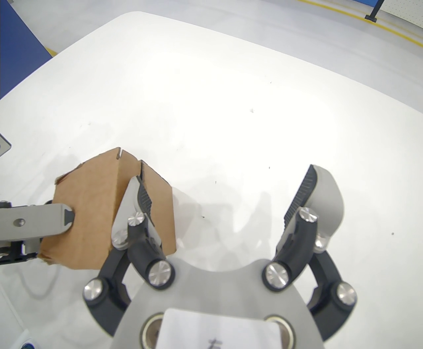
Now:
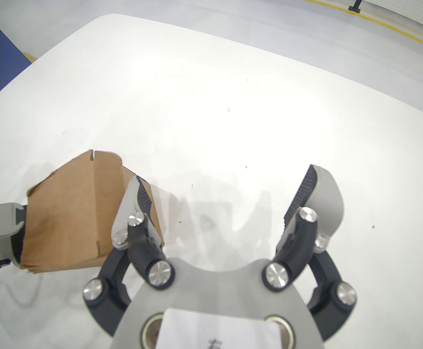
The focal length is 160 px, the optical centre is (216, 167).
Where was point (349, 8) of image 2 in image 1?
[366, 17]
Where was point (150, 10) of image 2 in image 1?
[167, 10]
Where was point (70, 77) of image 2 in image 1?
[96, 71]
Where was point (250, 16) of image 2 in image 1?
[266, 20]
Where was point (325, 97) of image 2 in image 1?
[347, 104]
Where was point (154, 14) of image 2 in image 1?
[171, 15]
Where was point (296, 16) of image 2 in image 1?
[312, 23]
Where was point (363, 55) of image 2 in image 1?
[379, 64]
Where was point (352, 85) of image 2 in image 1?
[374, 93]
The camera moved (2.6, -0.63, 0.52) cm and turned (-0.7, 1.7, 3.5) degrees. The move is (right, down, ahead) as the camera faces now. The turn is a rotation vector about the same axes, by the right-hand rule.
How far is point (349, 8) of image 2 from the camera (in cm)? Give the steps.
Same point in image 1: (366, 17)
Lens distortion: too large to triangulate
Depth by eye ≈ 182.3 cm
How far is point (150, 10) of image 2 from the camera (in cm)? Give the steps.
Same point in image 1: (167, 10)
Lens distortion: too large to triangulate
Depth by eye ≈ 189.8 cm
